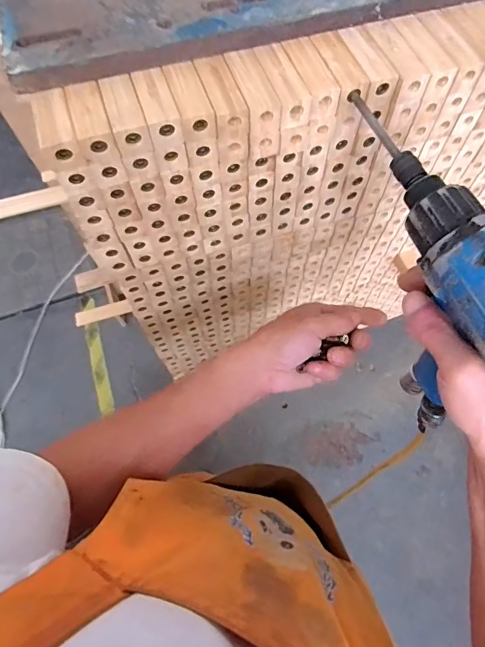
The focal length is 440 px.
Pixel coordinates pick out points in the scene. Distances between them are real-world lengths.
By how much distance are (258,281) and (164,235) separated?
0.168m

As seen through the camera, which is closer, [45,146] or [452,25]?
[45,146]

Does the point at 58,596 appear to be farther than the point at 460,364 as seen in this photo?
No

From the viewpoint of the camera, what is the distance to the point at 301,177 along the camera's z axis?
0.391 m

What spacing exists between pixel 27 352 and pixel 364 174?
1586 millimetres

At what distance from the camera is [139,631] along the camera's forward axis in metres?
0.222

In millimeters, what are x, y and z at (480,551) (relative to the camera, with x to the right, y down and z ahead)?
(175, 166, 320)

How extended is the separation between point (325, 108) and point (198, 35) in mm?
107

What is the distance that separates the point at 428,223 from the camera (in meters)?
0.259

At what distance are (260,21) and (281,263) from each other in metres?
0.264

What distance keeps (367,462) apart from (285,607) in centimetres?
122.4

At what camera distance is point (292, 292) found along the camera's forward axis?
61.7 centimetres

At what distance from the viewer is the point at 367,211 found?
0.471 m

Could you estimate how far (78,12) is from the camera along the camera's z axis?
1.059ft

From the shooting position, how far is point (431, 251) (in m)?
0.258

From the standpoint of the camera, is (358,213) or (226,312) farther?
(226,312)

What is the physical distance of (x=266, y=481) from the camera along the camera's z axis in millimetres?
596

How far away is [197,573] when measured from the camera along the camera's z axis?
0.978 feet

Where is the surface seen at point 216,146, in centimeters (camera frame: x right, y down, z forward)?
(-1.9, -13.8, 33.1)

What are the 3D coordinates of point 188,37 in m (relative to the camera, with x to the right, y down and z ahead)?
(-0.039, -0.208, 0.308)

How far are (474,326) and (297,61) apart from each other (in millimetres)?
238

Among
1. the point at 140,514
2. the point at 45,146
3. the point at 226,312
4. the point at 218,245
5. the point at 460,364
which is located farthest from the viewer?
the point at 226,312

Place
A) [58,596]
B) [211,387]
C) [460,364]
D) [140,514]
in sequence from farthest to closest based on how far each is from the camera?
[211,387] > [140,514] > [460,364] > [58,596]
